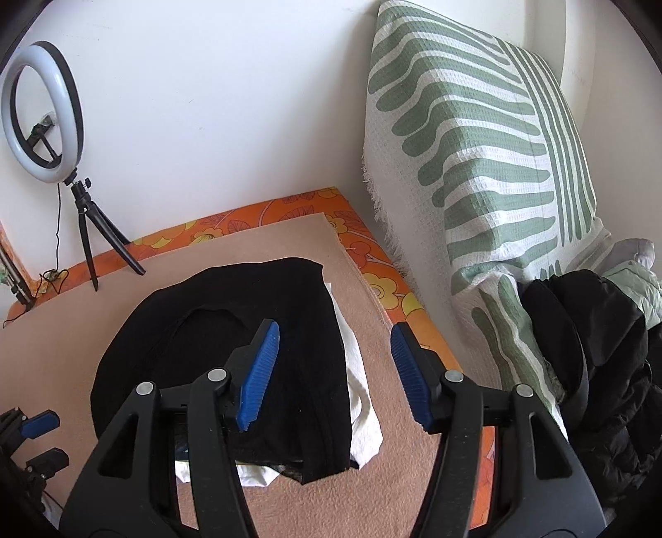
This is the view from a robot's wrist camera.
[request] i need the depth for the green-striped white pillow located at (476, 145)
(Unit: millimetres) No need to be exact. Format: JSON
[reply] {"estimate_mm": 288}
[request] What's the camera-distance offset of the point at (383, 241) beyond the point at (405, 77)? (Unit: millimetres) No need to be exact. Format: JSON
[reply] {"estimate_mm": 175}
